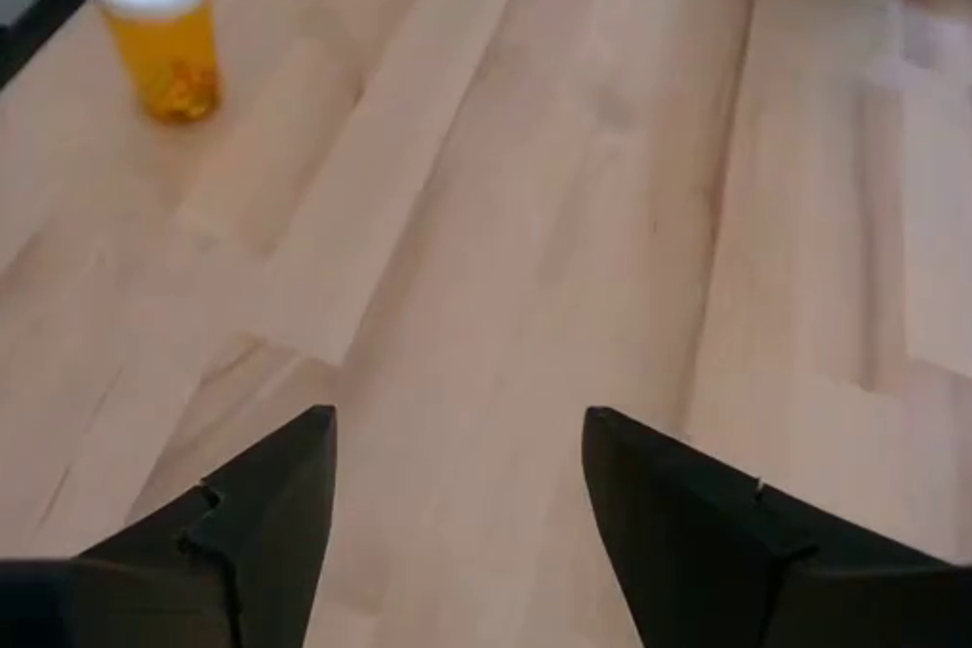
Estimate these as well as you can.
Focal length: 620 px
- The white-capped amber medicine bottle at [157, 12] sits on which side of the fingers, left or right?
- left
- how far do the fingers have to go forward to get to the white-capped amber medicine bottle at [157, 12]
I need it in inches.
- about 6.3 inches
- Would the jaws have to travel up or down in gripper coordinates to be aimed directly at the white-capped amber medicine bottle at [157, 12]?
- up
